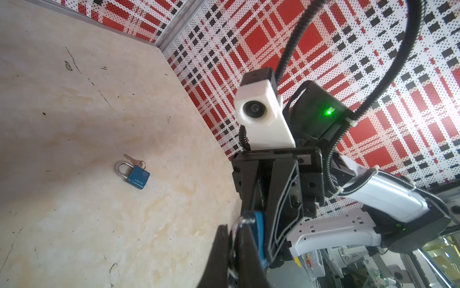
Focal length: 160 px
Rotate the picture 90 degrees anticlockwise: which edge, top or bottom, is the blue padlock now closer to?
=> Bottom
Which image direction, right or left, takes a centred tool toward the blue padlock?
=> Left
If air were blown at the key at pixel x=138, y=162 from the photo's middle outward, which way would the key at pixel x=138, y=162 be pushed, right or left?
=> Left
